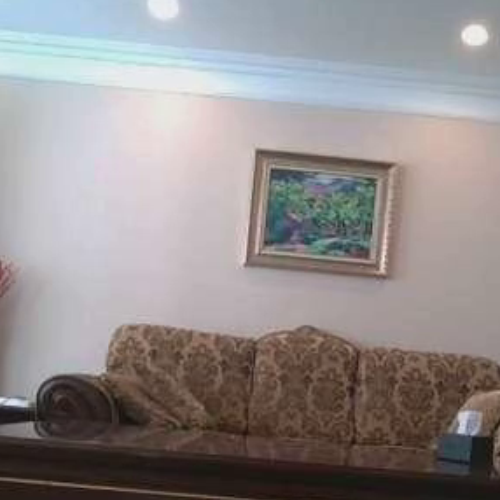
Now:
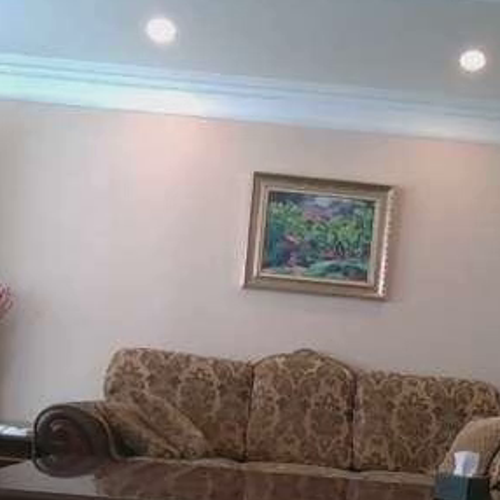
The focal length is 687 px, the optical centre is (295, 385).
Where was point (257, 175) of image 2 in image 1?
[259, 152]
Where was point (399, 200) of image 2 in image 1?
[401, 177]
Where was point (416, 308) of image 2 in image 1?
[418, 285]
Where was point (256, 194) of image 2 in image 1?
[258, 172]
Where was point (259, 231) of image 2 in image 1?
[261, 209]
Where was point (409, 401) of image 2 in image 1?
[411, 376]
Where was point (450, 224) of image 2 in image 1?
[451, 202]
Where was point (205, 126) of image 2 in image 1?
[207, 104]
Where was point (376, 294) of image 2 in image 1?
[378, 271]
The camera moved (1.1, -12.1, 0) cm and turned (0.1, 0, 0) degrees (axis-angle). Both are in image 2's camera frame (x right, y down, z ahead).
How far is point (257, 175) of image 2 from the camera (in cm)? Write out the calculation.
Match in image 1: (259, 152)
Lens distortion: small
Corrected for the turn = (259, 152) rotated by (-0.1, 0, 0) degrees = (259, 153)
Parallax in y = 153 - 175 = -22 px
Pixels from centre = 153 - 385 = -232 px
Depth = (focal length · move down - pixels from centre · move ahead) / parallax = (687 · (-12.1) - (-232) · 0) / (-22) = (-8312.7 - 0) / (-22) = -8312.7 / (-22) = 377.9 cm
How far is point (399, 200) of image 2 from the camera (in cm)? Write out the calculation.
Match in image 1: (401, 177)
Lens distortion: small
Corrected for the turn = (401, 177) rotated by (-0.1, 0, 0) degrees = (401, 178)
Parallax in y = 178 - 200 = -22 px
Pixels from centre = 178 - 385 = -207 px
Depth = (focal length · move down - pixels from centre · move ahead) / parallax = (687 · (-12.1) - (-207) · 0) / (-22) = (-8312.7 - 0) / (-22) = -8312.7 / (-22) = 377.9 cm
